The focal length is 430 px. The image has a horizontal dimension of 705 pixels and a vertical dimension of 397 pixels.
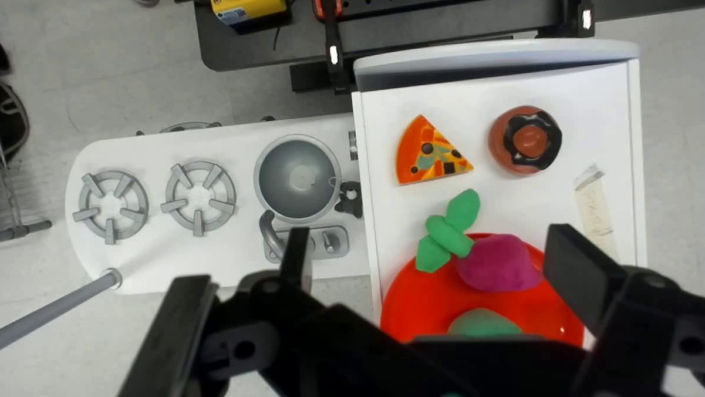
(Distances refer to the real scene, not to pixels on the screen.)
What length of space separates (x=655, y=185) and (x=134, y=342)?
5.305 feet

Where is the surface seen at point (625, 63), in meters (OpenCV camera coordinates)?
(0.244, -0.121, 0.384)

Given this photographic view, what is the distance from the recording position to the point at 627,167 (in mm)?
393

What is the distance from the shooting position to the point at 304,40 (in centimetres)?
50.5

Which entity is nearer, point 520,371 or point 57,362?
point 520,371

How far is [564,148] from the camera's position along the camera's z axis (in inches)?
15.60

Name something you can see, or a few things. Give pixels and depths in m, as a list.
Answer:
- toy pizza slice [429,155]: 0.391 m
- orange plate [414,308]: 0.410 m
- beetroot plushie [499,264]: 0.367 m
- toy doughnut [523,141]: 0.372 m

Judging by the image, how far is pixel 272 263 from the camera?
822mm

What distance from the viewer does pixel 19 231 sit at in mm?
1208

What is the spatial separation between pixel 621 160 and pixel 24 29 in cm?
156.0

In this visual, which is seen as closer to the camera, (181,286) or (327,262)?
(181,286)

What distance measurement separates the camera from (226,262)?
0.827 metres

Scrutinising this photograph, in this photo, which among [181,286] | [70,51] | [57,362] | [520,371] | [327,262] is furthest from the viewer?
[57,362]

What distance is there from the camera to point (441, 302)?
0.409 meters

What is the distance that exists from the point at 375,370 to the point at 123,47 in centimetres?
143.5

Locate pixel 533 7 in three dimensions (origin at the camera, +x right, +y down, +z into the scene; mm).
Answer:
(203, -215, 482)

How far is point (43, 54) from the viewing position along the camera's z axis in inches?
49.99

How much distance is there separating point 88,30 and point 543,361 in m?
1.513
